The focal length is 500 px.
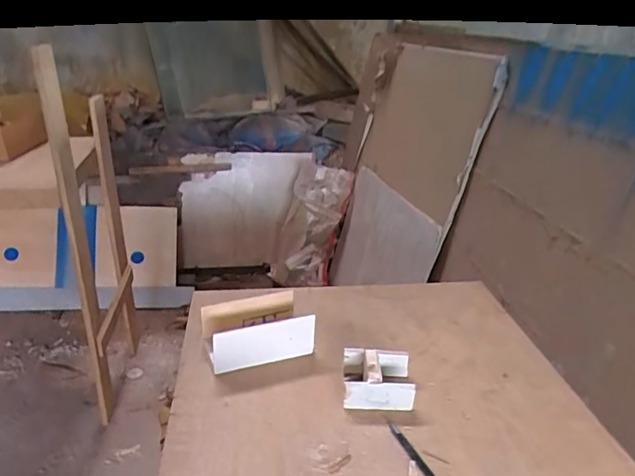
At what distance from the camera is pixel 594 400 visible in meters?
0.874

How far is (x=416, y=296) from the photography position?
2.800 ft

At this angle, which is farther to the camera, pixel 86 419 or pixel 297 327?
pixel 86 419

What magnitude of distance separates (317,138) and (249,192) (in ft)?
1.576

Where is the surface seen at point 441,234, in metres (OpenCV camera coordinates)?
(0.361, -0.011, 1.462)

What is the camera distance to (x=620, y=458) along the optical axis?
0.564m

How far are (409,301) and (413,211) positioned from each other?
0.795 meters

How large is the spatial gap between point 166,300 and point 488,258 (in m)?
1.404

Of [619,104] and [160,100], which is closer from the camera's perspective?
[619,104]

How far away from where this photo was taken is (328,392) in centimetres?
64.7

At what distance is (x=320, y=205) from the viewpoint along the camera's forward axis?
2.134 metres

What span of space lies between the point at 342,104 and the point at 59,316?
172.4 centimetres

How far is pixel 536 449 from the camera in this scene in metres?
0.574

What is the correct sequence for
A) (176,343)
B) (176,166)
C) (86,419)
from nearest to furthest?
1. (86,419)
2. (176,343)
3. (176,166)

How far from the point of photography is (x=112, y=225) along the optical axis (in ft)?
5.911

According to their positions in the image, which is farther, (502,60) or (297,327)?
(502,60)

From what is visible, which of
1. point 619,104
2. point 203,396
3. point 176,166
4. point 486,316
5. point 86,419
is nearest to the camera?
point 203,396

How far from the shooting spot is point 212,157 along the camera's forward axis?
222.2cm

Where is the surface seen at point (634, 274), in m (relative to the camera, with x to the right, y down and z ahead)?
(0.516, 0.059, 0.818)

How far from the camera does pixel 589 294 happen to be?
911 millimetres

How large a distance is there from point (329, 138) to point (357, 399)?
6.399 ft

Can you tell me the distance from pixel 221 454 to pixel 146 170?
66.55 inches

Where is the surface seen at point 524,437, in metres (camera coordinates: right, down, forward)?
(0.244, 0.235, 0.592)
